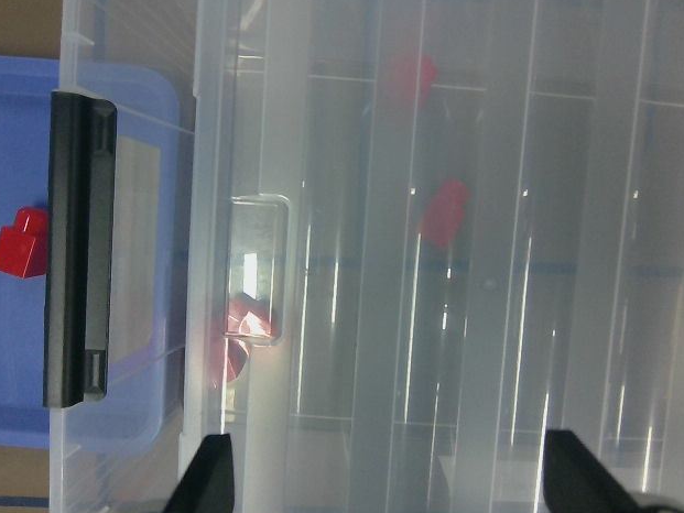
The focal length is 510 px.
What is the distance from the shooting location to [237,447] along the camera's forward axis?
1.535ft

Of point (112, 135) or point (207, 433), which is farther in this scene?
point (207, 433)

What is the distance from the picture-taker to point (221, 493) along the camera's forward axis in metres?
0.13

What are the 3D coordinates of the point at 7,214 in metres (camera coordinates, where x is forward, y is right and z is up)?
(0.456, -0.298, 0.038)

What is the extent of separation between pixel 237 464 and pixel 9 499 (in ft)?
0.71

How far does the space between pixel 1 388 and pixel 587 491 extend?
51.3cm

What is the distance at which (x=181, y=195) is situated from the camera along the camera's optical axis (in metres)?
0.43

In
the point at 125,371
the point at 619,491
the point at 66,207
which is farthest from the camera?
the point at 125,371

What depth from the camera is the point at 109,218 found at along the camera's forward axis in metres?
0.30

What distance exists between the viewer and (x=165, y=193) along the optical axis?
1.308ft

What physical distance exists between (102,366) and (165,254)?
0.402 feet

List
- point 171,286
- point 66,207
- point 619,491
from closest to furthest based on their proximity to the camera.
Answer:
point 619,491
point 66,207
point 171,286

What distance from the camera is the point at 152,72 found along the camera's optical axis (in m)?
0.37

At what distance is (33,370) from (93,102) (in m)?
0.30

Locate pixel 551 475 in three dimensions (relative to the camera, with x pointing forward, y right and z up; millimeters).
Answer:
(140, 58, -60)

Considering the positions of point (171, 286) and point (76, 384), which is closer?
point (76, 384)

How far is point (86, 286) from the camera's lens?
29.5 centimetres

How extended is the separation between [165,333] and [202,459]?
30.8cm

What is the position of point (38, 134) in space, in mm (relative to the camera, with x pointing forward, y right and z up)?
(450, -267, 107)

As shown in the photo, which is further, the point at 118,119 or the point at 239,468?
the point at 239,468

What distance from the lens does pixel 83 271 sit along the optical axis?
0.958 ft

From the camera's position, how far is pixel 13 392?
468mm

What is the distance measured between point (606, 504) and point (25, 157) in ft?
1.64
